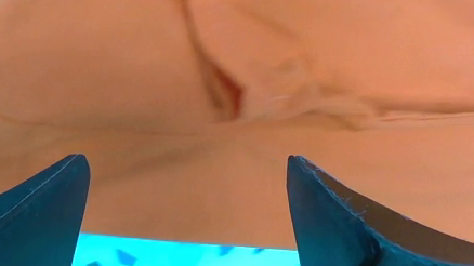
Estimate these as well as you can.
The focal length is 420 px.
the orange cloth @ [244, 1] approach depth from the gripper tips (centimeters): 10.1
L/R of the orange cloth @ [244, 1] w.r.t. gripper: right
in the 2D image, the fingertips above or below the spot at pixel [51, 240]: above
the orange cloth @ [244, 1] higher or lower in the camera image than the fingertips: higher
